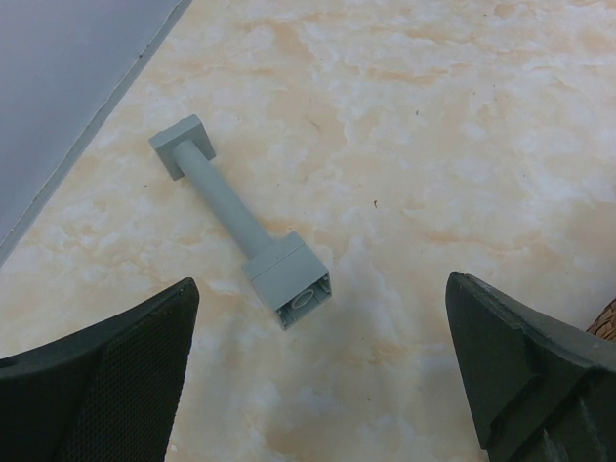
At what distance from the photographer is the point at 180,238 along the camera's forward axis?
25.1cm

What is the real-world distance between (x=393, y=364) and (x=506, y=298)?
9.0cm

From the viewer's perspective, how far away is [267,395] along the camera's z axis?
202mm

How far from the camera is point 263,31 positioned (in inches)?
13.50

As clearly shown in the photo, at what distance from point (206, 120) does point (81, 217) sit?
0.102m

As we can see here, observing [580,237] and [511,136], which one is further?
[511,136]

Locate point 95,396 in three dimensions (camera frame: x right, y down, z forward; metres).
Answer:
(-0.040, 0.031, 0.081)

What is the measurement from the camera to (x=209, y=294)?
231 millimetres

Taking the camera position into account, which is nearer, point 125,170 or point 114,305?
point 114,305

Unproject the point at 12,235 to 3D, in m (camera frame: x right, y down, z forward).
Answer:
(-0.185, 0.003, 0.271)

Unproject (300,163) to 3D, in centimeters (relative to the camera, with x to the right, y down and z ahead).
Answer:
(-0.5, -4.3, 27.0)

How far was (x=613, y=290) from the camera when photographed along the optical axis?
209mm

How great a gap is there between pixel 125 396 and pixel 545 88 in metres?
0.309

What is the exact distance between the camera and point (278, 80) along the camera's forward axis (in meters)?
0.311

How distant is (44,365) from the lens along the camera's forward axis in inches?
2.79

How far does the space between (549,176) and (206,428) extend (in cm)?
23.5

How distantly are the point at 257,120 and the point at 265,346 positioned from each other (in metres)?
0.156

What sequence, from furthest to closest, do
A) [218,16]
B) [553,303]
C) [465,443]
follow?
[218,16] > [553,303] > [465,443]

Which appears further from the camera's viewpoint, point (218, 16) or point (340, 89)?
point (218, 16)

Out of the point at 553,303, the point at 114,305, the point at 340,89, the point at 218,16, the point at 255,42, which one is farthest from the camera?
the point at 218,16

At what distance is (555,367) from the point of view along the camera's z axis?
0.080 metres

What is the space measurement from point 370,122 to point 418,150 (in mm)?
39

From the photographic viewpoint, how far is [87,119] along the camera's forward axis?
32.4cm
